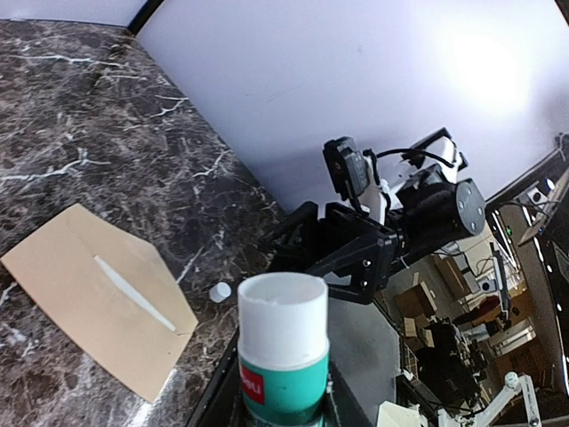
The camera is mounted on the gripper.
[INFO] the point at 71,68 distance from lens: 42.6 cm
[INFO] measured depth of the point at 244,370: 6.8 cm
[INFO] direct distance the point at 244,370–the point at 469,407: 445.8 cm
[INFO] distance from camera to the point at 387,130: 69.0 cm
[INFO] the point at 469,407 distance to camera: 283.4 cm
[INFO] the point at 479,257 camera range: 68.1 cm
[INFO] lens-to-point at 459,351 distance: 271.9 cm
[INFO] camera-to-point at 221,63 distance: 72.7 cm
